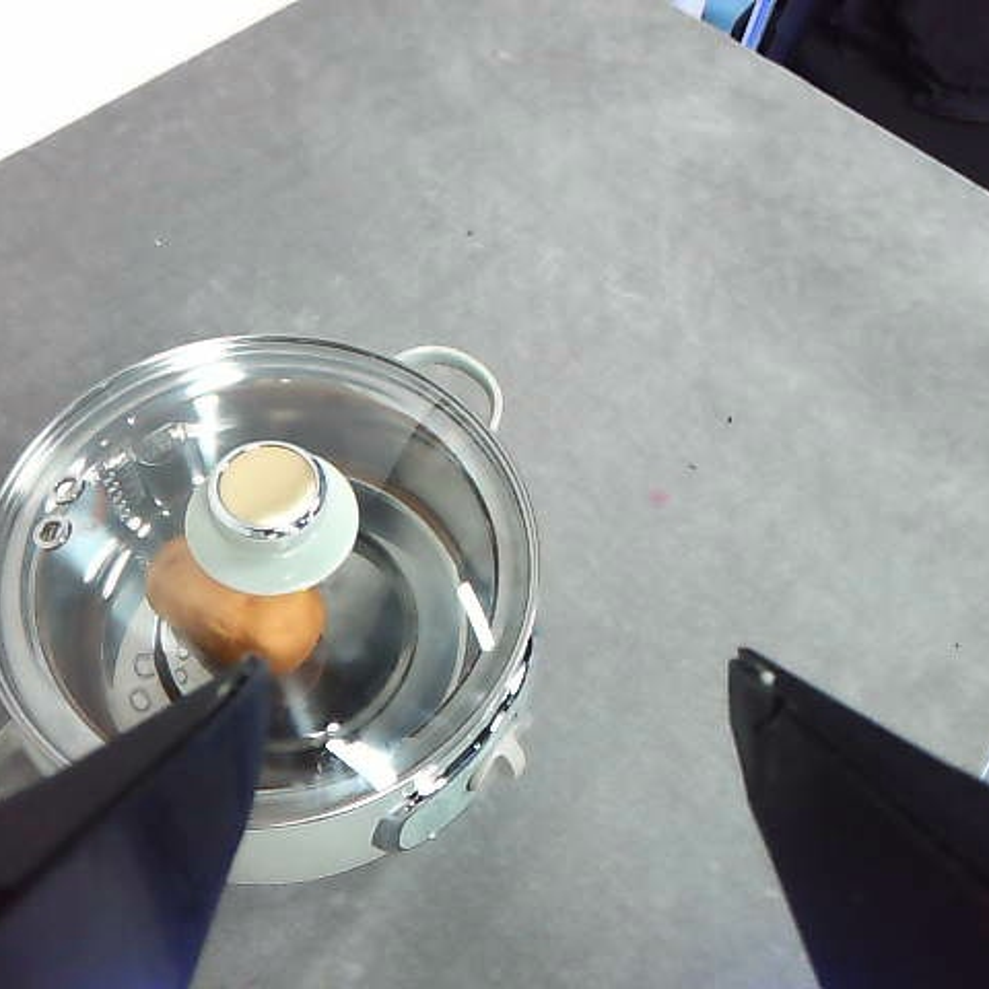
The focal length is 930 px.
Query: Of right or left, which half of the picture contains the lid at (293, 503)?
Result: Left
Query: Would the left arm have the shorter reach to the orange-brown potato, if arms stood at the photo's left and right edges?
Result: Yes
